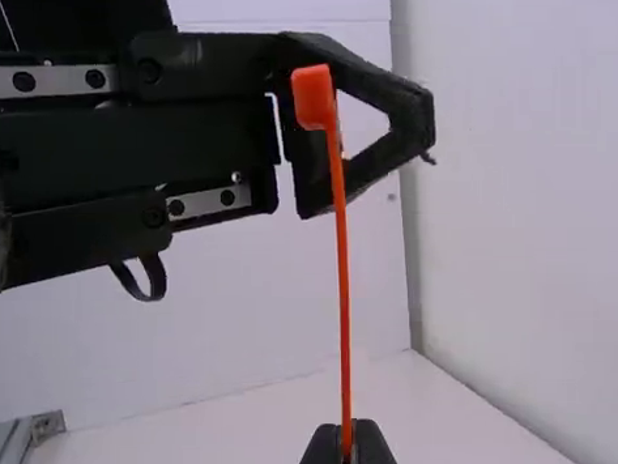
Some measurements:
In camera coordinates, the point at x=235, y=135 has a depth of 7.7in.
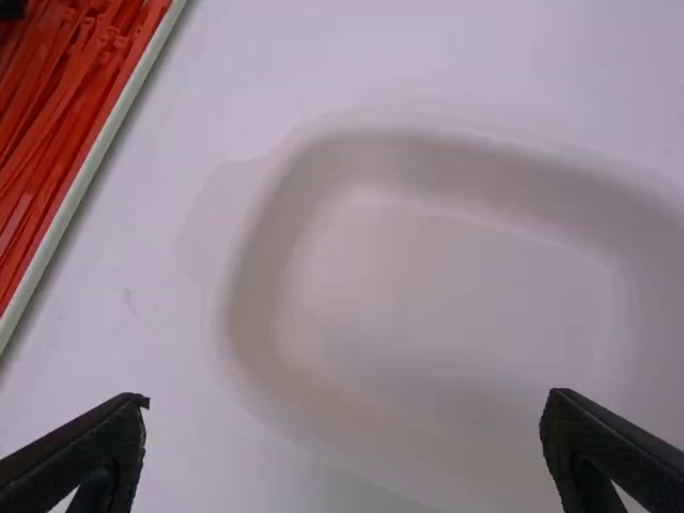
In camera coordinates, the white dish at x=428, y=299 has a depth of 7.8in.
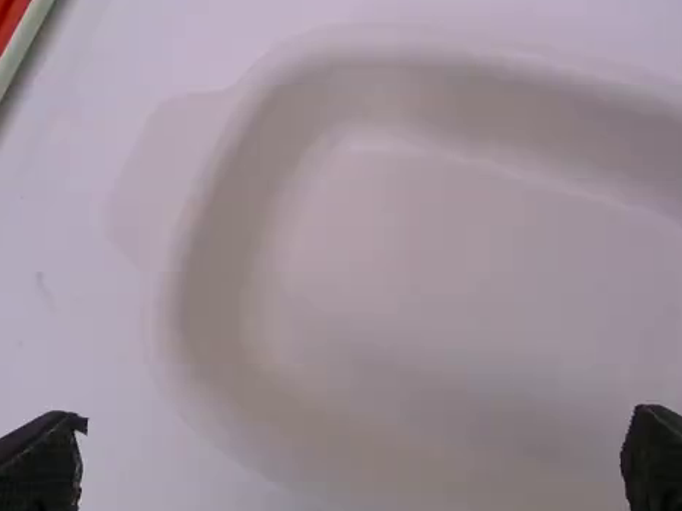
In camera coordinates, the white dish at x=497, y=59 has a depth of 7.2in.
